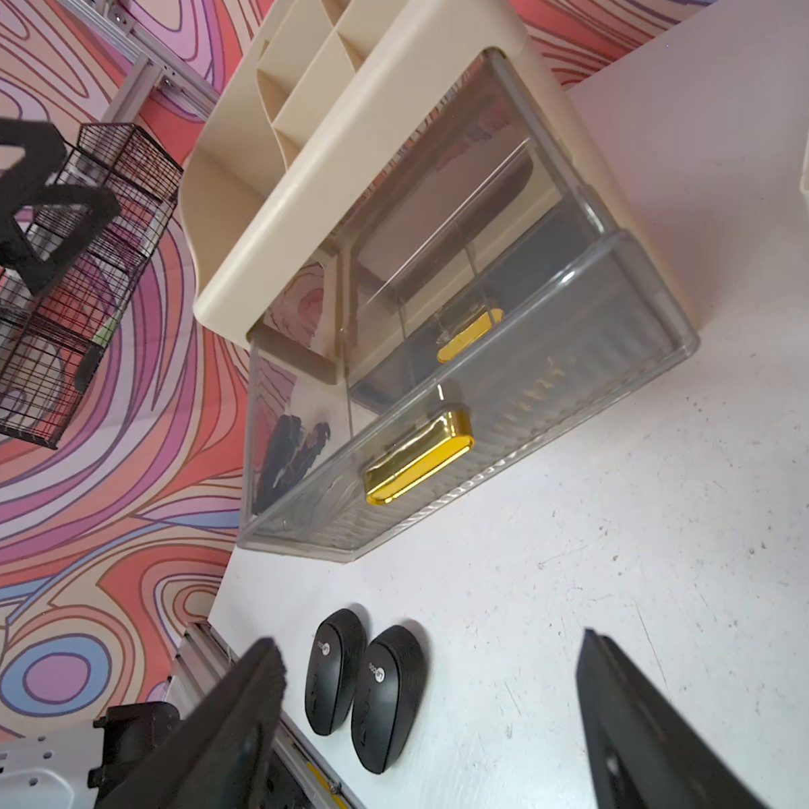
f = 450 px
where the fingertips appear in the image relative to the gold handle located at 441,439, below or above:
Below.
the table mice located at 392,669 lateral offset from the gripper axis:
36 mm left.
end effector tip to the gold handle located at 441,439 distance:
73 mm.
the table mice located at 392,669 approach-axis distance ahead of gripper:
170 mm.
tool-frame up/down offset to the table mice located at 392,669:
248 mm down.
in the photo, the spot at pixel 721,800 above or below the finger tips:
Below.
